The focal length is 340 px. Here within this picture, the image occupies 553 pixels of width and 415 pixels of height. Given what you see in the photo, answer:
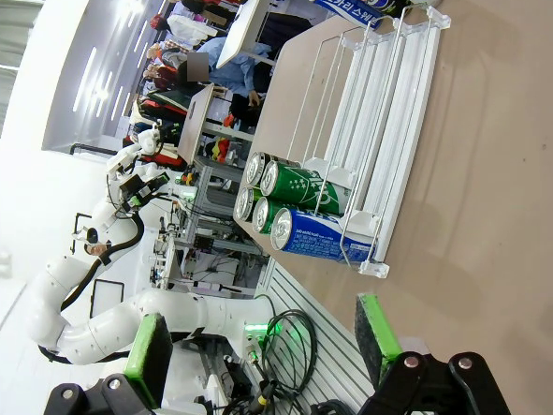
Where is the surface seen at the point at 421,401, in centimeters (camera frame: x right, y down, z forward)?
(4.4, 5.9, 8.5)

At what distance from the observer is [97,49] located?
4.444m

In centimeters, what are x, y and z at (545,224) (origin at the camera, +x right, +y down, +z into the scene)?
(24.3, 1.3, 24.0)

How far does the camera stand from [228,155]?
4.536 meters

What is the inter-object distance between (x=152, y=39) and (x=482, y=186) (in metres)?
7.400

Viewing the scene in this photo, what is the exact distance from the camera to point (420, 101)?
0.414m

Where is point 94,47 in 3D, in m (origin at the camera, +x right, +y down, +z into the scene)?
(-2.793, -2.458, 4.278)

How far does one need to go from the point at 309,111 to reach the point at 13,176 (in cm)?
447.7

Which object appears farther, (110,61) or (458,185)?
(110,61)

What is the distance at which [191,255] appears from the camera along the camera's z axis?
334.6cm

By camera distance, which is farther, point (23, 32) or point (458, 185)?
point (23, 32)

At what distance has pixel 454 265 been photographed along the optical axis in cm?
32.8

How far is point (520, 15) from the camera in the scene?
278 mm

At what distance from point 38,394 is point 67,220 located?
233.2 cm

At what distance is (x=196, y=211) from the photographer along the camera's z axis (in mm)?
2654

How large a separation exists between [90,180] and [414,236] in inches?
176.73

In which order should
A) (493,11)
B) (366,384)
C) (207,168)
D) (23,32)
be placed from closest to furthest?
(493,11) → (366,384) → (207,168) → (23,32)

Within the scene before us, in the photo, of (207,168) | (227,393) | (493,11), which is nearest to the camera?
(493,11)

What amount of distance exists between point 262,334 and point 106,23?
5.399 metres

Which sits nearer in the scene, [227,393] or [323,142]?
[323,142]

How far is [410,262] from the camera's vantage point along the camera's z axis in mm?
388

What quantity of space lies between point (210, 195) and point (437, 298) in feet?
8.576

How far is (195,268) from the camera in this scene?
3.357 meters
